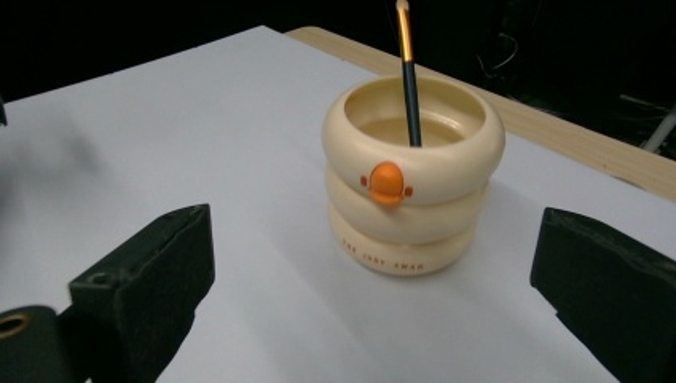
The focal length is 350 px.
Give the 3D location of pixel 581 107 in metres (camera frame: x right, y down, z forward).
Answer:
(0.934, -0.320, 1.318)

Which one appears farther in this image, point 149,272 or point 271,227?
point 271,227

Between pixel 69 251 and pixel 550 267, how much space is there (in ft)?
1.013

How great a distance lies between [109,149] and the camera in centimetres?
35.0

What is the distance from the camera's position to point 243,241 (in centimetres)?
25.4

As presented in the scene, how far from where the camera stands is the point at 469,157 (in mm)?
168

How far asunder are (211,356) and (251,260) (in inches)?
2.58

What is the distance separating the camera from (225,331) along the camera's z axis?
0.206 meters

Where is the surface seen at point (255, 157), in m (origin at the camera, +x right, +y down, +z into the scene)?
(-0.077, -0.032, 0.327)

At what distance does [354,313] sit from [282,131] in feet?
0.688

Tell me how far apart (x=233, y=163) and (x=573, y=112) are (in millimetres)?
1494

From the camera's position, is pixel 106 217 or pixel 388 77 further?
pixel 106 217

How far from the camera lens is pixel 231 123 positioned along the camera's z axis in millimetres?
371

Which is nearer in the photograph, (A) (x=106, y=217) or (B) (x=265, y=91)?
(A) (x=106, y=217)

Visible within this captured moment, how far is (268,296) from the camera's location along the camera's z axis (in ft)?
0.724

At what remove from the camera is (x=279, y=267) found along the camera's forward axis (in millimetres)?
236

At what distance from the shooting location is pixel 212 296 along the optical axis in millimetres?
223

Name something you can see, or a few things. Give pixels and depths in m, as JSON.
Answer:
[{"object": "cup", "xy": [413, 177], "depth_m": 0.165}]
